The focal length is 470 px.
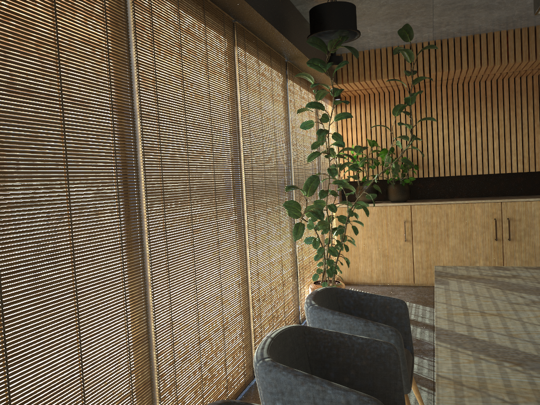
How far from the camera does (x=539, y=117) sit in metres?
6.97

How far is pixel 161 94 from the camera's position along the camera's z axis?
2804 mm

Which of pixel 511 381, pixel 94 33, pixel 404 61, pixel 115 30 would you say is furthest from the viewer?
pixel 404 61

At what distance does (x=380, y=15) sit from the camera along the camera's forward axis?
205 inches

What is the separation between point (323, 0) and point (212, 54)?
1.79 metres

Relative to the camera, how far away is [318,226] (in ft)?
17.4

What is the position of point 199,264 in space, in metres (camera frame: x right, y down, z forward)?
(-0.48, 0.42, 3.17)

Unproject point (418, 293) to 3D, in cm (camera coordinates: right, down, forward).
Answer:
(213, 130, 668)

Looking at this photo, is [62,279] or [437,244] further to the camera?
[437,244]

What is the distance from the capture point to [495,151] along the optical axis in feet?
23.6

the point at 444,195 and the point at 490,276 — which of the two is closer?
the point at 490,276

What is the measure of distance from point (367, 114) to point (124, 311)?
6222 millimetres

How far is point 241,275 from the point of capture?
3.84m

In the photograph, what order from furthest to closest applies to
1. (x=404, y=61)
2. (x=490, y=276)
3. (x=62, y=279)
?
(x=404, y=61) → (x=490, y=276) → (x=62, y=279)

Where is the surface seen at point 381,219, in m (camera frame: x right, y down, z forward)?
(1.72, 0.26, 7.23)

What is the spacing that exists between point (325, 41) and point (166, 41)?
6.92ft

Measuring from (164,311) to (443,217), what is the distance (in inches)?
208

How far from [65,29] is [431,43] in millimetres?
5454

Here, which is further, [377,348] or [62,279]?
[377,348]

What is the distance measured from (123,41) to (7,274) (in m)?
1.35

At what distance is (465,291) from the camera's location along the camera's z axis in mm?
3032

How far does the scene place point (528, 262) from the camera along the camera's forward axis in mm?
6594

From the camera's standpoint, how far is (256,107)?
170 inches
